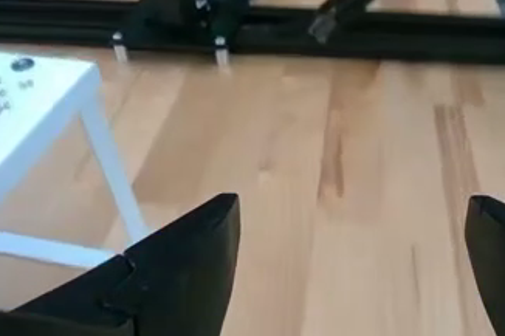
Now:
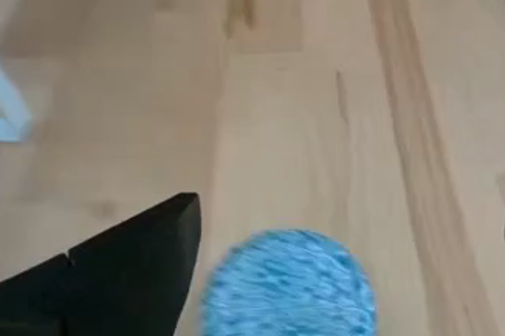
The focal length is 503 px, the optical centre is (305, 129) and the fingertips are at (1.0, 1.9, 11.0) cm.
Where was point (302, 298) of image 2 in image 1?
out of view
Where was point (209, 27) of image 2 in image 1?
[305, 192]
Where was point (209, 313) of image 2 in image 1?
out of view
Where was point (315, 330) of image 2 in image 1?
out of view
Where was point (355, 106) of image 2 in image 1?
[427, 280]
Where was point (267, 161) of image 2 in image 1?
[348, 326]
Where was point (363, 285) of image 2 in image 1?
out of view
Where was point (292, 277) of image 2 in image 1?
out of view
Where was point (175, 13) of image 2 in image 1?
[276, 174]
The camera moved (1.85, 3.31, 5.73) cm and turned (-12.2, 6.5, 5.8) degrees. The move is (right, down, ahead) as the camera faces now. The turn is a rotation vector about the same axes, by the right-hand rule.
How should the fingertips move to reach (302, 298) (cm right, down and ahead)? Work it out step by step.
Match in image 1: out of view, so can't triangulate
Depth by eye ~ 17.3 cm
Right of the camera = (x - centre x) * depth / focal length = (302 - 305) * 17.3 / 503 = -0.1 cm
Down from the camera = (y - centre y) * depth / focal length = (298 - 129) * 17.3 / 503 = 5.8 cm
Offset = (right, down, depth) - fingertips = (-0.1, 5.8, 17.3) - (1.0, 1.9, 11.0) = (-1.1, 3.9, 6.3) cm
If I closed now, would that point be between the fingertips? no
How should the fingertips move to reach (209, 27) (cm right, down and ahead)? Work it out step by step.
Match in image 1: (305, 192)
Lens distortion: small
With the camera's turn undone = (305, 192) rotated by (12.2, -6.5, -5.8) degrees = (249, 87)
Parallax in y = 87 - 27 = 60 px
Pixels from centre = 87 - 129 = -42 px
Depth = (focal length * move down - pixels from centre * move ahead) / parallax = (503 * 3.31 - (-42) * 5.73) / 60 = (1664.93 - (-240.66)) / 60 = 1905.59 / 60 = 31.8 cm
Right of the camera = (x - centre x) * depth / focal length = (209 - 305) * 31.8 / 503 = -6.1 cm
Down from the camera = (y - centre y) * depth / focal length = (27 - 129) * 31.8 / 503 = -6.4 cm
Offset = (right, down, depth) - fingertips = (-6.1, -6.4, 31.8) - (1.0, 1.9, 11.0) = (-7.1, -8.3, 20.8) cm
If I closed now, would that point be between the fingertips? no
